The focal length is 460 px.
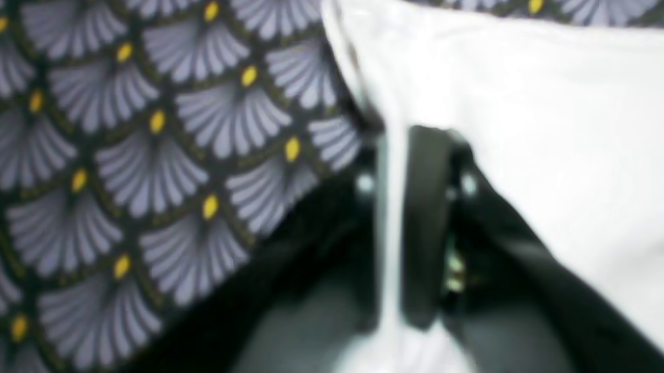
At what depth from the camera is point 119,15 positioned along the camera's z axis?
0.502 ft

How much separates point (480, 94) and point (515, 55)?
0.60 inches

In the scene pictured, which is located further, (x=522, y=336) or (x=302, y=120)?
(x=302, y=120)

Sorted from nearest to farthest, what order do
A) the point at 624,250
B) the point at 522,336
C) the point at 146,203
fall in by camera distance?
1. the point at 522,336
2. the point at 624,250
3. the point at 146,203

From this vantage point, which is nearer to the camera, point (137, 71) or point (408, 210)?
point (408, 210)

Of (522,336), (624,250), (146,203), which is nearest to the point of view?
(522,336)

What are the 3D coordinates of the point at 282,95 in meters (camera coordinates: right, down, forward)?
(-0.014, -0.026, 0.137)

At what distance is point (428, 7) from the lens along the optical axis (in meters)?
0.135

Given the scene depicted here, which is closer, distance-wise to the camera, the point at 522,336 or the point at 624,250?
the point at 522,336

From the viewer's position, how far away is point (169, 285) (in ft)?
0.426

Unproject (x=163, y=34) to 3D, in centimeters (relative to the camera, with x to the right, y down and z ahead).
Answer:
(-5.0, -4.6, 14.9)

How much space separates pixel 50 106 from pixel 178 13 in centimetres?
4.6

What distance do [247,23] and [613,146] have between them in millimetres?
112

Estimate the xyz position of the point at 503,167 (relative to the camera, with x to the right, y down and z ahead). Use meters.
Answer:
(0.044, -0.005, 0.112)

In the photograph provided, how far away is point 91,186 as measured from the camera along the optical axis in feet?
0.462

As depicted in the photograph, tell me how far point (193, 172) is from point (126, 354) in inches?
1.97

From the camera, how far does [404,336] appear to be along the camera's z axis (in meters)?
0.105

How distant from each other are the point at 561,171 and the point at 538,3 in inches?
2.15

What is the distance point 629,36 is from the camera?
11.7 cm

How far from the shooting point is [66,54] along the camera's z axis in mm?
152

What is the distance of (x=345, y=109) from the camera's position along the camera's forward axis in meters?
0.132

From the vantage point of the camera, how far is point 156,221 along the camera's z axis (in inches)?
5.30

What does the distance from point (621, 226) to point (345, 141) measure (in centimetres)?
7.5
